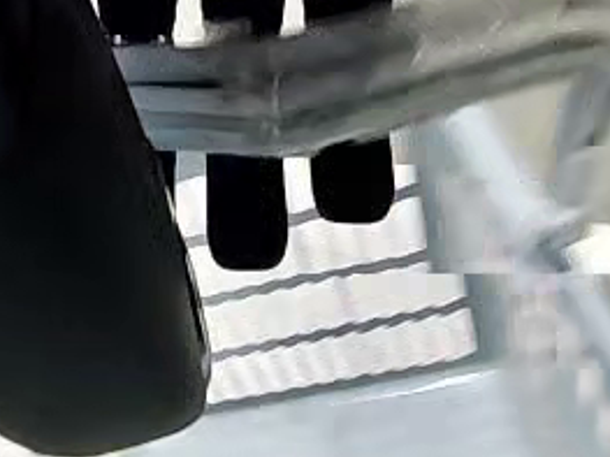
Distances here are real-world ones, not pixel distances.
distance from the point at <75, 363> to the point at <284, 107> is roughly 1.6 inches
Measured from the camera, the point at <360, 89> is 3.5 inches away.
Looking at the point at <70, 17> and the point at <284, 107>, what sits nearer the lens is the point at <70, 17>.
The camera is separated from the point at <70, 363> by 3.1 inches.
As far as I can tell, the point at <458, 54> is 3.5 inches from the camera.
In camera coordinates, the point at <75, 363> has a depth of 3.1 inches.
